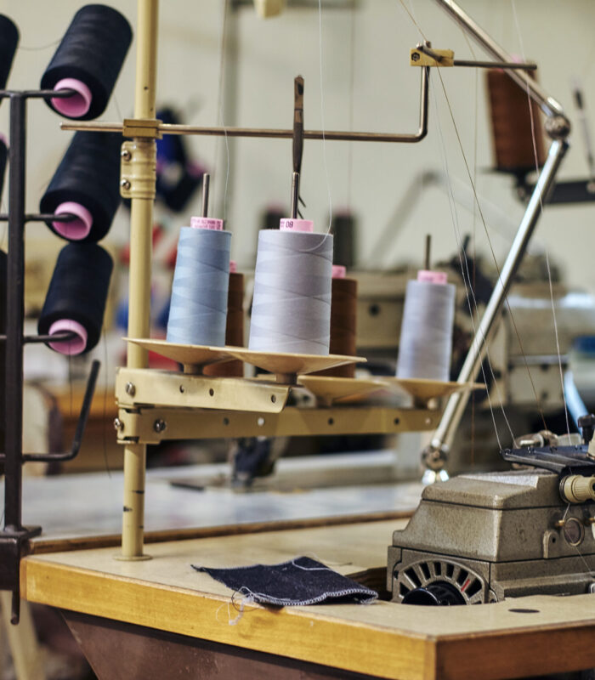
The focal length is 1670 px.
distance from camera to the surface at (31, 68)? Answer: ~95.4 inches.
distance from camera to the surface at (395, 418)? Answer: ~88.0 inches.
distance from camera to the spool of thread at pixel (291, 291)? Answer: ~71.3 inches.
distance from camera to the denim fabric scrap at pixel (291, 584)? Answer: ~68.8 inches.
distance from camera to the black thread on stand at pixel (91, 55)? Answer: ~80.3 inches.
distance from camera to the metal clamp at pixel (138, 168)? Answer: ~77.8 inches.
